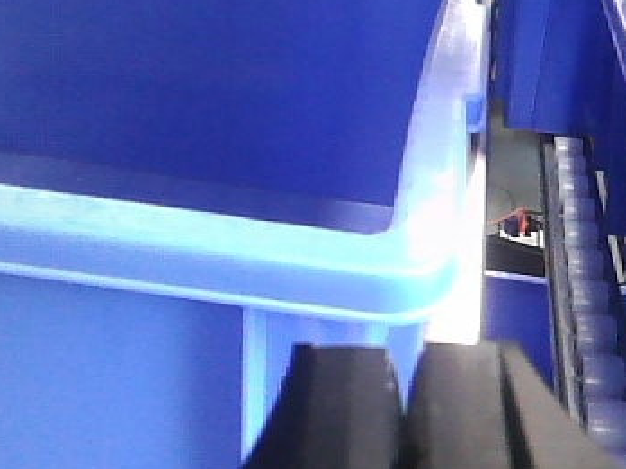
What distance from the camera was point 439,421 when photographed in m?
0.10

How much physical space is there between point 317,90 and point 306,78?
1.0 cm

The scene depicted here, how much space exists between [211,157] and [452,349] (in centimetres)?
47.0

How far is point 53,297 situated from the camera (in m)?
0.24

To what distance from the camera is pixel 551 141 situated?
2.426 feet

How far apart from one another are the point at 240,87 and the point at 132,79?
0.07m

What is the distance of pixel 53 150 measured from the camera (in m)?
0.59

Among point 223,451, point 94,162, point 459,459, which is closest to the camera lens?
point 459,459

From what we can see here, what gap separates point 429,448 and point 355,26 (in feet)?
1.46

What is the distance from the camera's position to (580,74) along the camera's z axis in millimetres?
689

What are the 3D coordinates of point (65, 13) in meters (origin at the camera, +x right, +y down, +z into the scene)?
(-0.148, -0.134, 0.544)

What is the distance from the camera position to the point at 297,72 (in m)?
0.53

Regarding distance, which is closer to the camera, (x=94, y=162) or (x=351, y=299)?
(x=351, y=299)

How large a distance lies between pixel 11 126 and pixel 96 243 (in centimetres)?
40.4

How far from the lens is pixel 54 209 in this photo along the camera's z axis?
223 mm

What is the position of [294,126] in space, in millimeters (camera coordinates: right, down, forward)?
(-12, -67, 549)

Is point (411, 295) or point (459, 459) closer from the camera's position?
point (459, 459)

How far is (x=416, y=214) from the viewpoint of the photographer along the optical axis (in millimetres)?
226

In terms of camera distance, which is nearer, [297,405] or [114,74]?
[297,405]

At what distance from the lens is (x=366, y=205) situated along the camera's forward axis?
0.56 meters

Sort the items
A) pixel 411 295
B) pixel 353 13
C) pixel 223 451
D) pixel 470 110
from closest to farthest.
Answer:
pixel 411 295 → pixel 223 451 → pixel 470 110 → pixel 353 13

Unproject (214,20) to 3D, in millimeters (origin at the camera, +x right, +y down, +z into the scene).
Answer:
(-58, -127, 527)

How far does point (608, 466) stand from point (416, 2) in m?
0.45
